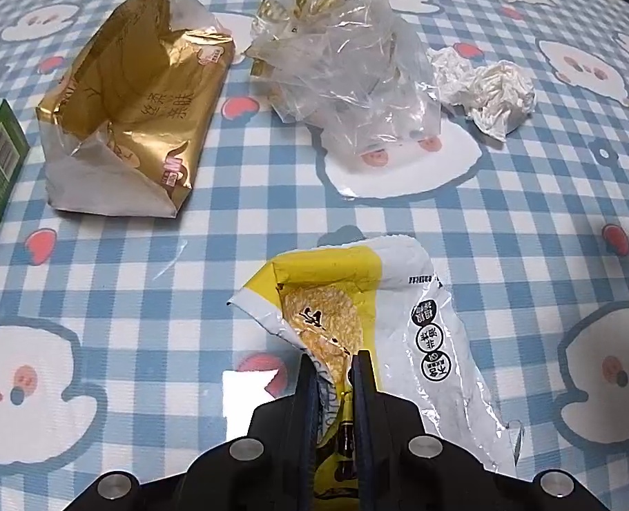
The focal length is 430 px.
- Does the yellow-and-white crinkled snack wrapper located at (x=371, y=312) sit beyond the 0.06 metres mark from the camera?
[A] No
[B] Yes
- [B] Yes
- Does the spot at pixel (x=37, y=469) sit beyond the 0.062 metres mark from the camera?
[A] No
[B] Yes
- [B] Yes
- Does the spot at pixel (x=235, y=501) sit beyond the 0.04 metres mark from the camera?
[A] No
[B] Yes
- [B] Yes
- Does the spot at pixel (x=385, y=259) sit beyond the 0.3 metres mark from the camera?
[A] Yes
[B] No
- [B] No
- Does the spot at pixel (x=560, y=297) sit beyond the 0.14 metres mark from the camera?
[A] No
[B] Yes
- [B] Yes
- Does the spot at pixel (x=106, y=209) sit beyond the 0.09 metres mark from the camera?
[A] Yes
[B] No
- [A] Yes
